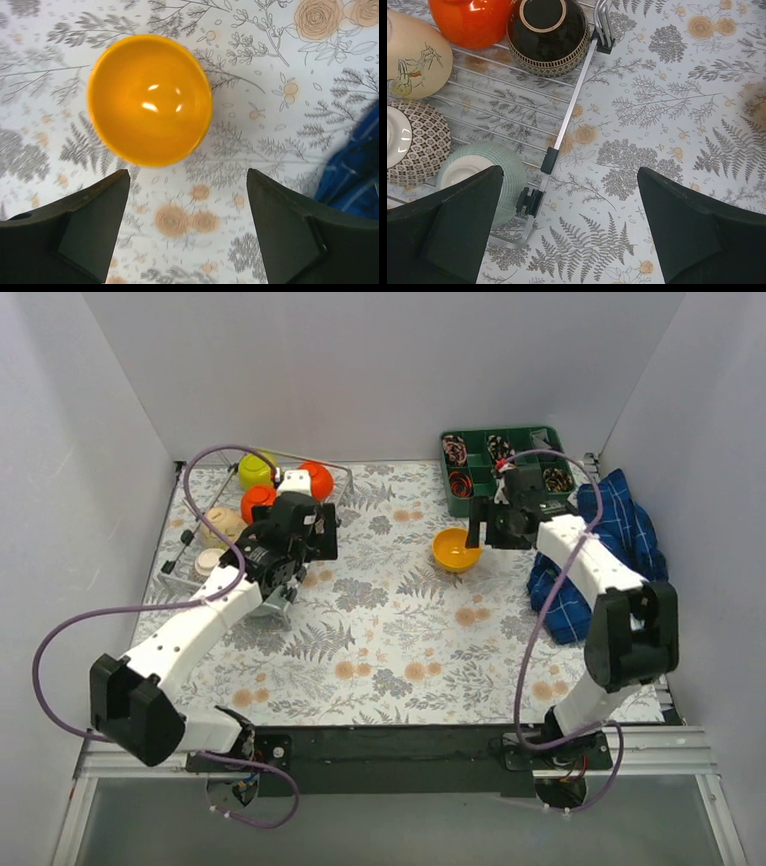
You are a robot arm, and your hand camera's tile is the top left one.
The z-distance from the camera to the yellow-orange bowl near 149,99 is 24 centimetres.
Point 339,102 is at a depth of 22 centimetres.
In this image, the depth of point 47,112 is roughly 28 centimetres.
